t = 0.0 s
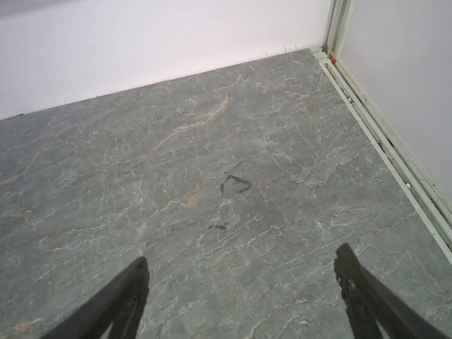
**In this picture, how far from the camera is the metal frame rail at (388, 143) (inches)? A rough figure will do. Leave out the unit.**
14

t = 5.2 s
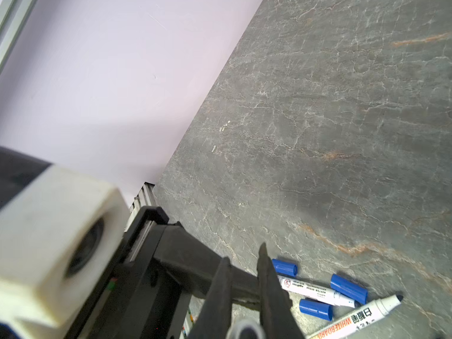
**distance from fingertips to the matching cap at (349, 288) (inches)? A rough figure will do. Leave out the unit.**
7

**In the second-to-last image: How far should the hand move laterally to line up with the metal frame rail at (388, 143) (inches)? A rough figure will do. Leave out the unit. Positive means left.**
-10

